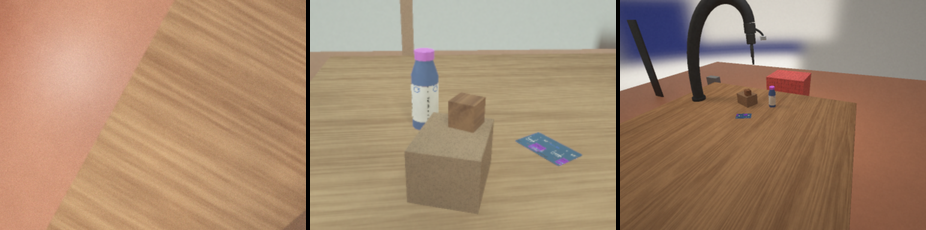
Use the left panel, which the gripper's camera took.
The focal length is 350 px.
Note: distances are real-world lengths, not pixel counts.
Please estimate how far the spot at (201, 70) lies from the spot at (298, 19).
0.115 m
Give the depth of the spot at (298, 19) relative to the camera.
0.337 m
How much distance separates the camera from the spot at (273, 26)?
0.342 m
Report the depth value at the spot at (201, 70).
0.355 m
